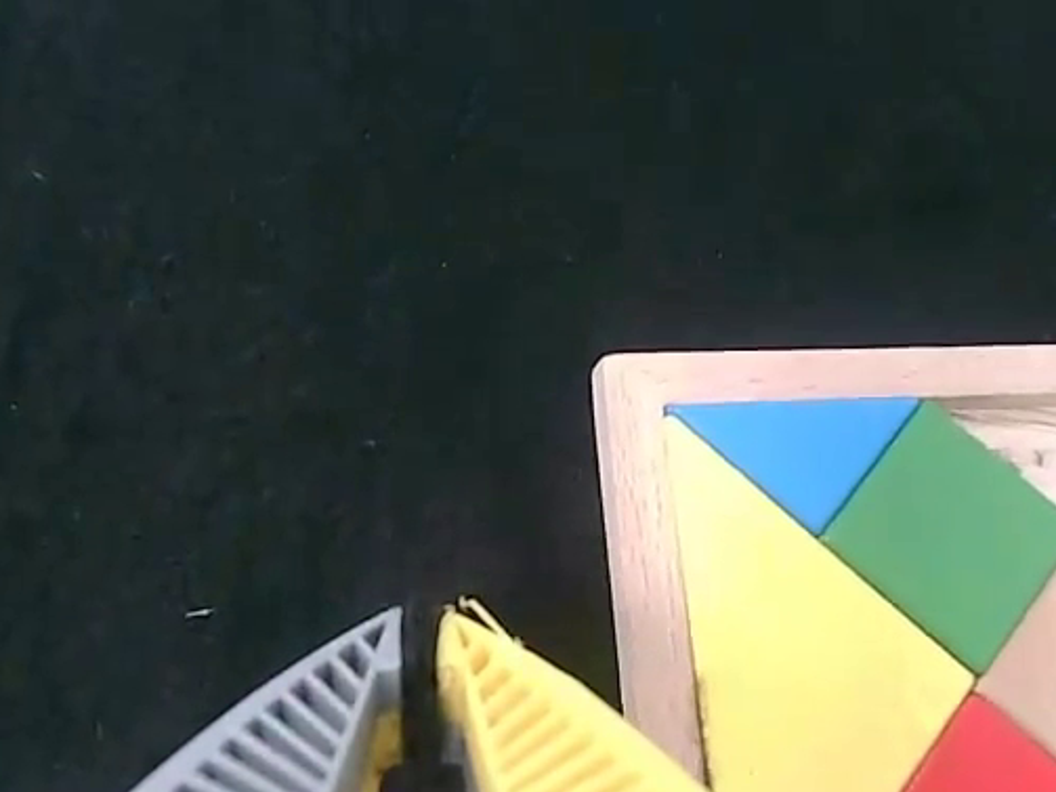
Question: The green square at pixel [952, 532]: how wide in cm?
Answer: 3.7 cm

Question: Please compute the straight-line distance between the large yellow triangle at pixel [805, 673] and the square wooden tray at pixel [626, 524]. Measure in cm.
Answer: 4.1 cm

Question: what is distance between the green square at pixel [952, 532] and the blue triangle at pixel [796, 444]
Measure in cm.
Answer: 3.3 cm

